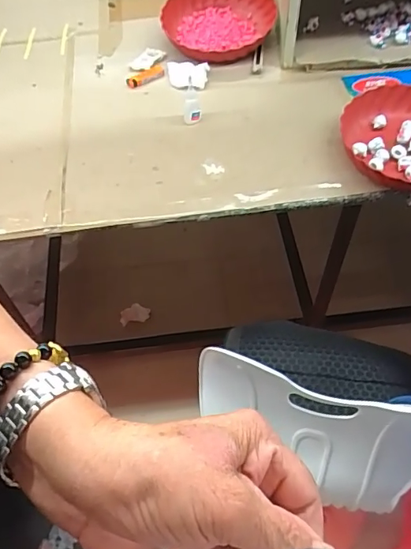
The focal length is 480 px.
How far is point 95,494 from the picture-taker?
18.2cm

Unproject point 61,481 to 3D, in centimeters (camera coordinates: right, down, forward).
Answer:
(-5.9, 8.4, 18.9)

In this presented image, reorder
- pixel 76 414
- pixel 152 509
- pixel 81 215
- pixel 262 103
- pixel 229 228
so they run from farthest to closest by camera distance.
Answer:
pixel 229 228 > pixel 262 103 > pixel 81 215 > pixel 76 414 > pixel 152 509

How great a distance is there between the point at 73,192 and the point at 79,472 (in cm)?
69.5

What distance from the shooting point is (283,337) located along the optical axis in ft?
3.012

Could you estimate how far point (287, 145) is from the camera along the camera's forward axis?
0.900 m

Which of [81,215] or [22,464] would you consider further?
[81,215]

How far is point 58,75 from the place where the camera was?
105.2cm

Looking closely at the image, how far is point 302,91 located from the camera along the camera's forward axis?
1000mm

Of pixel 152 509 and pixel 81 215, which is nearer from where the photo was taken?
pixel 152 509

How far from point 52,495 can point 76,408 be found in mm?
37

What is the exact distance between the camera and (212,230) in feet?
5.027

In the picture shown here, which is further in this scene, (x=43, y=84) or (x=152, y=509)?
(x=43, y=84)

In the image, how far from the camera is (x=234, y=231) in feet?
4.976

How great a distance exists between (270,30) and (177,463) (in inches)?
41.54

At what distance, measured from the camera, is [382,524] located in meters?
1.107

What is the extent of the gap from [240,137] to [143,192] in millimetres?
224

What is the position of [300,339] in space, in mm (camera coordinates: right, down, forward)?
(184, 126, 913)

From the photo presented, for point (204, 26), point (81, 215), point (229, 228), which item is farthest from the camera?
point (229, 228)

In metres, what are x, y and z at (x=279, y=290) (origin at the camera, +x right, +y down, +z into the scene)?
(0.253, 0.056, 1.627)

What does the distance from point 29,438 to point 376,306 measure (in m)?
1.347

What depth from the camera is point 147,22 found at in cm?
112.4

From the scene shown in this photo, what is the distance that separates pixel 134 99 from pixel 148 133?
122 mm
